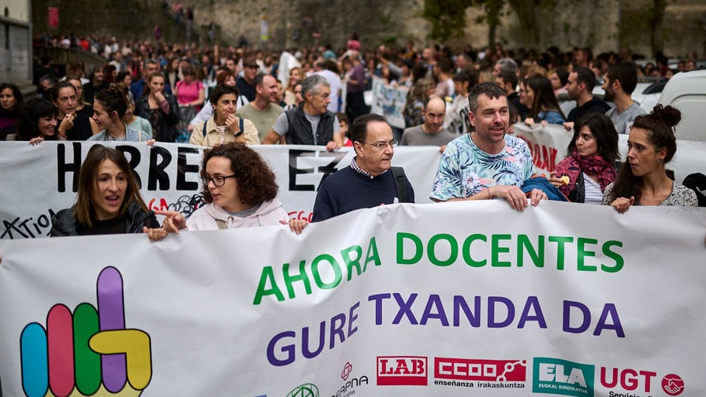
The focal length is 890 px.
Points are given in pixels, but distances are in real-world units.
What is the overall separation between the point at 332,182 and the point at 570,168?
1.74 m

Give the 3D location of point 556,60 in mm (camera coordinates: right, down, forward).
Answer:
(4141, -2811, 18124)

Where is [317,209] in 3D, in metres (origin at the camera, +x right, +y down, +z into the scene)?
(-0.20, 0.06, 5.07)

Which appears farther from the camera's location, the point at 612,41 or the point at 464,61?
the point at 612,41

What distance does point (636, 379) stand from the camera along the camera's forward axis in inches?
181

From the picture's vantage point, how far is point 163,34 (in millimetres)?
60166

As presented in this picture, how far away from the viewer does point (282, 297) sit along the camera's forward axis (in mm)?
4370

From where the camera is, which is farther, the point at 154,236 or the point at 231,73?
the point at 231,73

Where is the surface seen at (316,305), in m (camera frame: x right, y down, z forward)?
(-0.18, 0.53, 4.40)

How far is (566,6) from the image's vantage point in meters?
52.3

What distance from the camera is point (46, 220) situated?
6968mm

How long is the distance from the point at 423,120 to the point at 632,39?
39.7 meters

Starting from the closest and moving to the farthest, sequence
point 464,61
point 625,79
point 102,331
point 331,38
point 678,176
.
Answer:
point 102,331 → point 678,176 → point 625,79 → point 464,61 → point 331,38

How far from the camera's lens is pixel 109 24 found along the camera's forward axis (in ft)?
204

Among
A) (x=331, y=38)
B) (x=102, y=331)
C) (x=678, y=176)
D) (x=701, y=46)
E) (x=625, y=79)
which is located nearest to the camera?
(x=102, y=331)

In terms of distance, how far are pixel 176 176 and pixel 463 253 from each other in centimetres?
343

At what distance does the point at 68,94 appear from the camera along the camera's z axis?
8326 millimetres

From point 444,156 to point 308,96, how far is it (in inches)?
134

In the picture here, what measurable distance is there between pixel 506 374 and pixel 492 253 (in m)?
0.63

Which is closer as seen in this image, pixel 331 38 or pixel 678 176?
pixel 678 176

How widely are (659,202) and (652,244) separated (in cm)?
48

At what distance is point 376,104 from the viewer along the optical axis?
14.1 meters

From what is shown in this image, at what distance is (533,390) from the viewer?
15.2 feet
